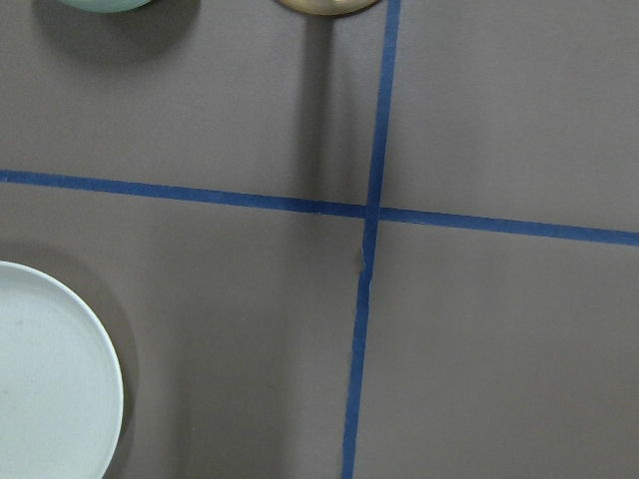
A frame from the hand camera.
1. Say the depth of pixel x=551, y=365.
33.3 cm.
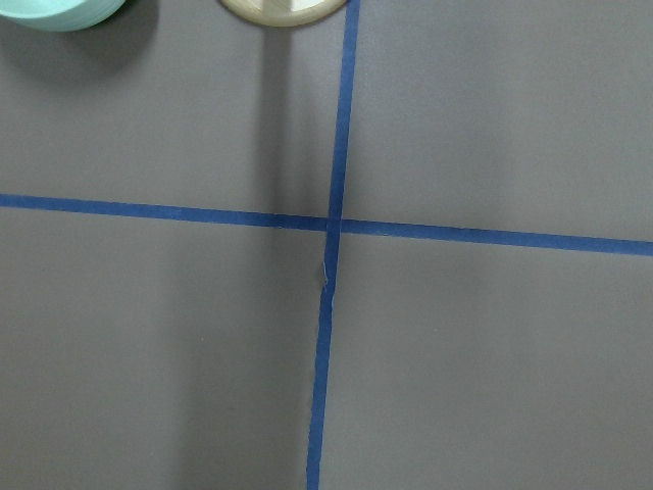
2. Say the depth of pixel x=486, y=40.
35.2 cm.
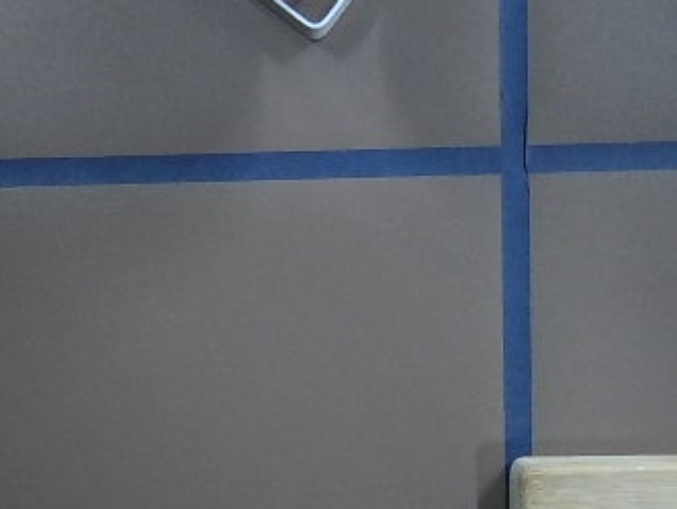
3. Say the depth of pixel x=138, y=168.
34.0 cm.
